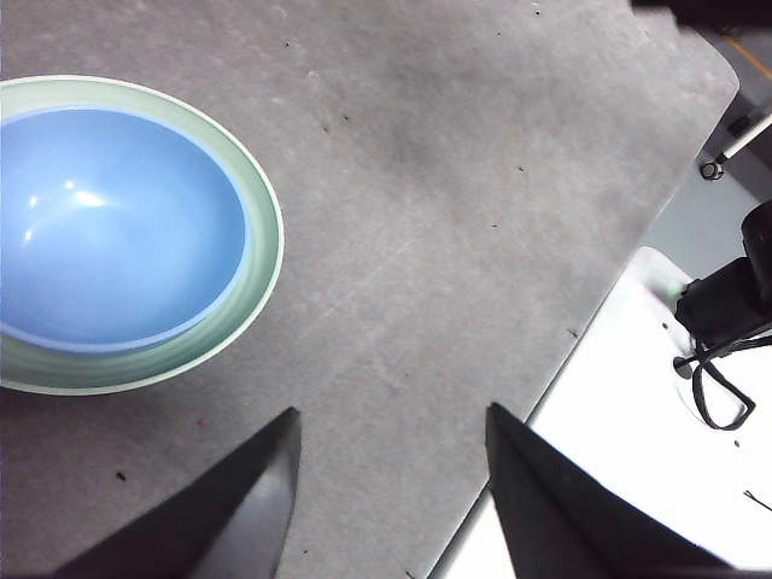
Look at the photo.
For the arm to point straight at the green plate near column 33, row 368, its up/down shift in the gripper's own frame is 0.044 meters down.
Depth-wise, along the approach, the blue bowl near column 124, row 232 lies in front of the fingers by 0.204 meters.
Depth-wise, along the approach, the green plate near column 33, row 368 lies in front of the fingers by 0.105 meters.
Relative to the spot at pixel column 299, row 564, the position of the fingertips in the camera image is higher.
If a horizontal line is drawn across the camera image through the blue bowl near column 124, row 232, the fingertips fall below it.
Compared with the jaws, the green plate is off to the left.
